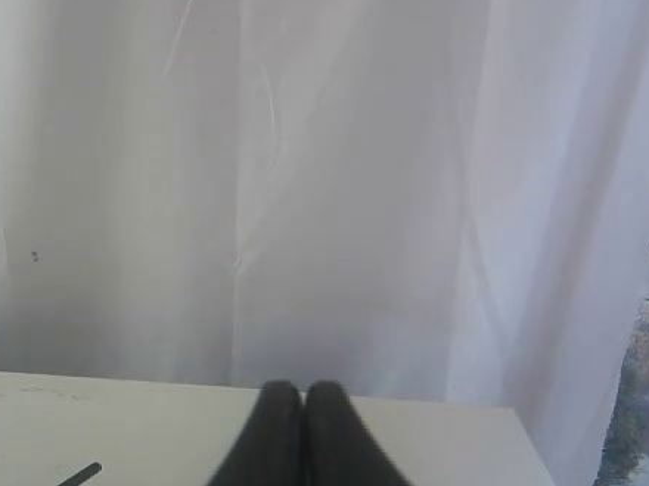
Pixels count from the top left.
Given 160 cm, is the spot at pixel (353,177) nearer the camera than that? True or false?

true

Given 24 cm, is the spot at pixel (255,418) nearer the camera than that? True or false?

true

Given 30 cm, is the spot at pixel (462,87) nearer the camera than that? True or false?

false

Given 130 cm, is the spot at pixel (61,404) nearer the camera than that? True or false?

true

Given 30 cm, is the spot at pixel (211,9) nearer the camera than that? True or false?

false

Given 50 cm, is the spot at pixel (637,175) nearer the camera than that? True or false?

false

